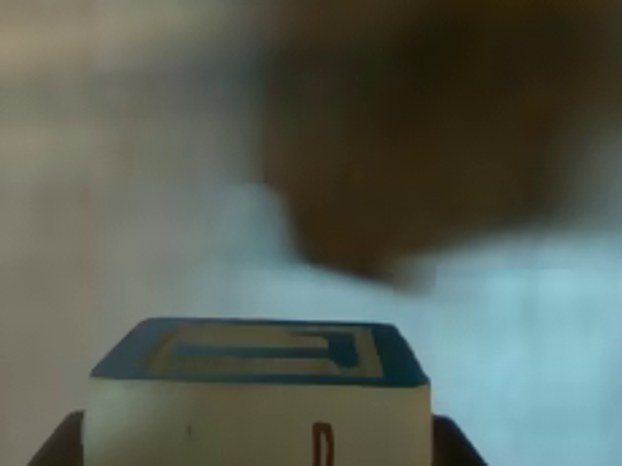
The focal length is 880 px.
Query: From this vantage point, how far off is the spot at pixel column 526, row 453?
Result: 0.133 m, roughly.
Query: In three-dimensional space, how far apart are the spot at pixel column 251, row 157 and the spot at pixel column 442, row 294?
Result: Roughly 0.033 m in a straight line.
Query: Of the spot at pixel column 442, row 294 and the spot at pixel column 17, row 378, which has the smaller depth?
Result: the spot at pixel column 442, row 294
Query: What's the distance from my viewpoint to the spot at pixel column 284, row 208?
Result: The spot at pixel column 284, row 208 sits about 0.123 m away.
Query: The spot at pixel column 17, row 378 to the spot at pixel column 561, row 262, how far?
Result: 0.091 m or so.
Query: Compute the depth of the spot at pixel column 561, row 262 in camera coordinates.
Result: About 0.118 m.
